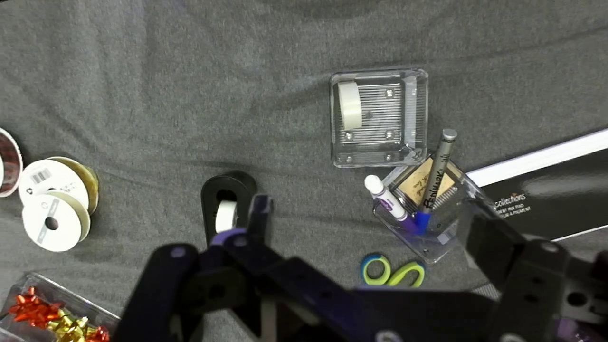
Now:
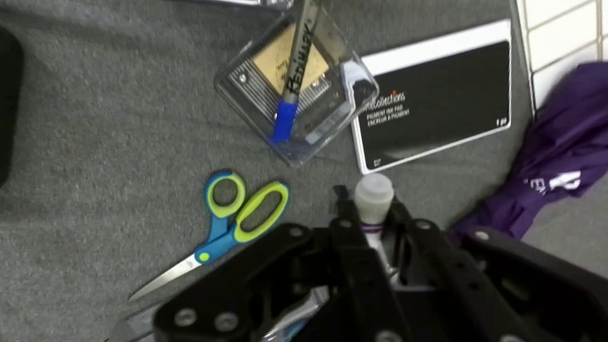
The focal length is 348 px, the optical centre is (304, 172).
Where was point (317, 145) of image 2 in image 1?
[447, 244]
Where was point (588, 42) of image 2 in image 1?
out of view
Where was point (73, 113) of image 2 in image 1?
[281, 218]
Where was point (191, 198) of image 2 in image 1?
[351, 272]
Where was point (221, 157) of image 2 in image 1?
[372, 244]
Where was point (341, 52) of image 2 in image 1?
[464, 168]
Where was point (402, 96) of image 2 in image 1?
[522, 196]
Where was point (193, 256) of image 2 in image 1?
hidden
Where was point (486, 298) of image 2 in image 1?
on the gripper
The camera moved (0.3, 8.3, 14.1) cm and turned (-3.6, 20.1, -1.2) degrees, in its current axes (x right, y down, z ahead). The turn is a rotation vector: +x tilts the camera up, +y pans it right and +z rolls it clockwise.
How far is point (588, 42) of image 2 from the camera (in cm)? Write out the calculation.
In image 1: out of view, so can't triangulate
Depth by eye ≈ 42.5 cm
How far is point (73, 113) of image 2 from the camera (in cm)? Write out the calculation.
In image 1: (281, 218)
Lens distortion: small
With the camera's turn undone = (281, 218) rotated by (3.6, -20.1, 1.2) degrees = (150, 197)
Parallax in y = 197 − 113 = 84 px
Pixels from centre = 197 − 172 = 25 px
Depth = (focal length × move down − pixels from centre × move ahead) / parallax = (348 × 8.3 − 25 × 14.1) / 84 = (2888.4 − 352.5) / 84 = 2535.9 / 84 = 30.2 cm
